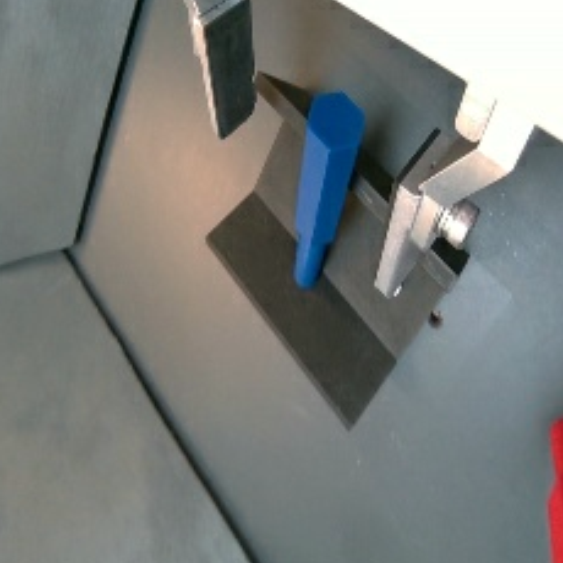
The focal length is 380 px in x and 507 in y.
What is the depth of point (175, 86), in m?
0.285
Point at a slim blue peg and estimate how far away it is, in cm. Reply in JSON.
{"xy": [336, 126], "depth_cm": 14.0}
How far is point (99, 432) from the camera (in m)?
0.321
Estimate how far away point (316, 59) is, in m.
0.226
